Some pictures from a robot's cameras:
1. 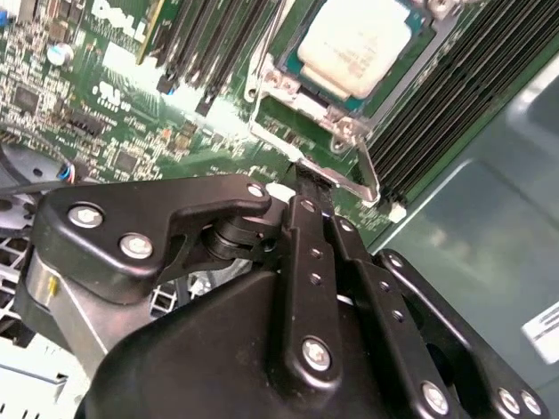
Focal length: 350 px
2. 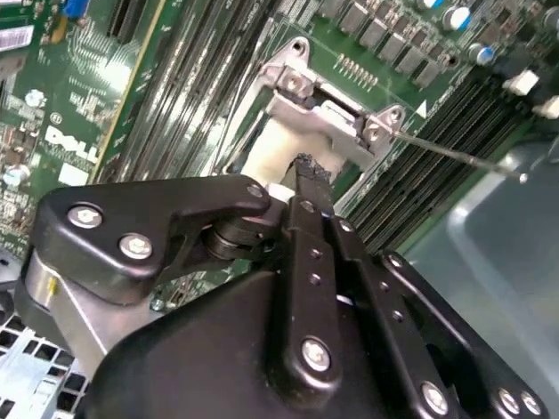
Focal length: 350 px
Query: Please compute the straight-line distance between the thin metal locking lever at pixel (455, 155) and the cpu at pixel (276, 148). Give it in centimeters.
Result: around 7.8 centimeters
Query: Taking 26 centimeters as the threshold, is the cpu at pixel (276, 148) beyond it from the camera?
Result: nope
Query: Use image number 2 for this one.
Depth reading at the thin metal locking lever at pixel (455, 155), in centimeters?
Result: around 13.0 centimeters
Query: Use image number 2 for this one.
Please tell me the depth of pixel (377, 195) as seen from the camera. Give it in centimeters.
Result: around 19.0 centimeters
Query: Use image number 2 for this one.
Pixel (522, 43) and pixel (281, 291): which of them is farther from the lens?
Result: pixel (522, 43)
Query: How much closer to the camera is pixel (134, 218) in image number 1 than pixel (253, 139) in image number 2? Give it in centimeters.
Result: 9.4 centimeters
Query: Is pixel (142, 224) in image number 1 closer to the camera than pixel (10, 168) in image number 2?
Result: yep
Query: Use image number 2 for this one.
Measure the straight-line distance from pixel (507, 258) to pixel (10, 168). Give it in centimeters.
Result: around 24.8 centimeters
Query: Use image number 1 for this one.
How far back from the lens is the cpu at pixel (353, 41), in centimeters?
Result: around 16.5 centimeters
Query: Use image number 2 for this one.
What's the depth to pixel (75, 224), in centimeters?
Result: around 6.6 centimeters
